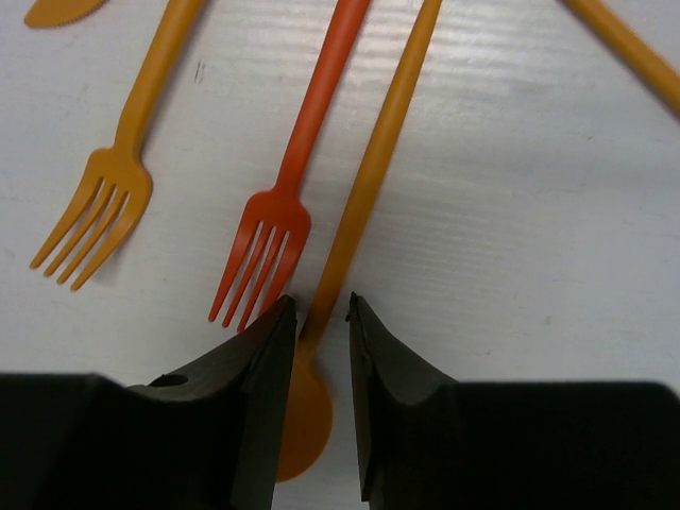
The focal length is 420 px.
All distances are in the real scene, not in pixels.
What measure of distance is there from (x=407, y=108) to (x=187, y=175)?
7.6cm

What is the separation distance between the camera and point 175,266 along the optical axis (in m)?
0.150

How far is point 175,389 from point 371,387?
3.4 centimetres

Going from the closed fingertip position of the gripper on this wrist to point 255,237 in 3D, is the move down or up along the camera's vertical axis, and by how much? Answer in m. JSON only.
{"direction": "up", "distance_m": 0.025}

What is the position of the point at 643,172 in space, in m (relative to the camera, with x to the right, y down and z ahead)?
(0.097, -0.028, 0.131)

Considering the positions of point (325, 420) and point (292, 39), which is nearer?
point (292, 39)

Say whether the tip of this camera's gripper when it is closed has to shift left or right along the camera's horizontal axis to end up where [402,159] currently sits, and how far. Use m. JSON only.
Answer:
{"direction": "right", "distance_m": 0.026}

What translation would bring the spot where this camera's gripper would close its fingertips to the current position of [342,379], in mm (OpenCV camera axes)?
(7, 29, 9)

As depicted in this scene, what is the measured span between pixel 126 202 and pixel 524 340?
0.149 meters

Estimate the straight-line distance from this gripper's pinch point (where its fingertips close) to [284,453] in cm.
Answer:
5.7

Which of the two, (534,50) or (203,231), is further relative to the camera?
(203,231)

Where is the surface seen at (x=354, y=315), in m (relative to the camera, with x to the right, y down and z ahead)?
(0.004, 0.017, 0.130)

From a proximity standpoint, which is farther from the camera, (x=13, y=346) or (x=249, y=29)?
(x=13, y=346)

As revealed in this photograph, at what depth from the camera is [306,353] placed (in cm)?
15.3

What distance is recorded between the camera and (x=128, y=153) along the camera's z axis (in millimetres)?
136

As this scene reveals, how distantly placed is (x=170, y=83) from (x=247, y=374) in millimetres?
101

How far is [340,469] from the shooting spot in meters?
0.170

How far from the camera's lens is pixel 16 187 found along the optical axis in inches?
5.74

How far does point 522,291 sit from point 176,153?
0.127m

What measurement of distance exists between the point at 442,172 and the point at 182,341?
113 mm

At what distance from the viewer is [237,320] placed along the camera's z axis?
15.4cm

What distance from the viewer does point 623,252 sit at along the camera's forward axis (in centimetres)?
13.9

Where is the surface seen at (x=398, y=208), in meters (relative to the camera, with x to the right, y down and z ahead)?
(0.020, -0.018, 0.139)

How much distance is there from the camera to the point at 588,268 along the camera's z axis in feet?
0.462

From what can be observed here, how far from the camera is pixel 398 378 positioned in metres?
0.079
